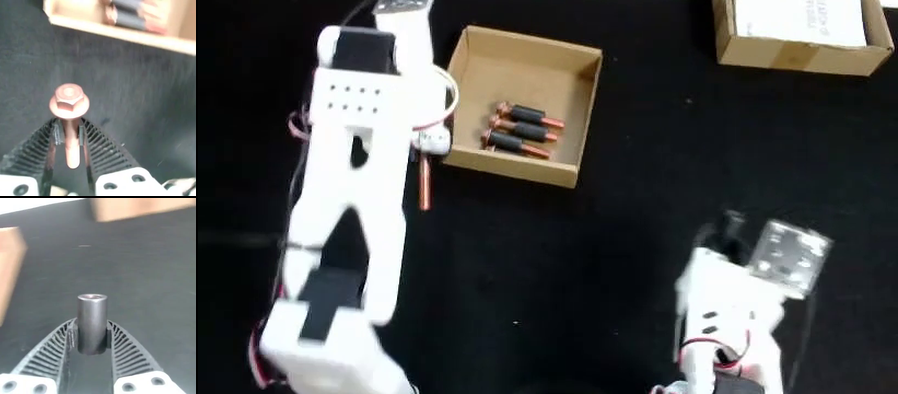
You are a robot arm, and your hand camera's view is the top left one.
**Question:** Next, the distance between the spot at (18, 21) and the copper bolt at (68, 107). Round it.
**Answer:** Approximately 14 cm

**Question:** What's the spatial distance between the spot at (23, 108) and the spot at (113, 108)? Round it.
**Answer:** Approximately 11 cm

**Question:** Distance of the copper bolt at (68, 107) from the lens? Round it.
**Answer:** Approximately 10 cm

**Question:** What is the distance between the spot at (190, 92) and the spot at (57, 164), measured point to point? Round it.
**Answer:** Approximately 20 cm

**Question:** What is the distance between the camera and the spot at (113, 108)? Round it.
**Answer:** Approximately 24 cm

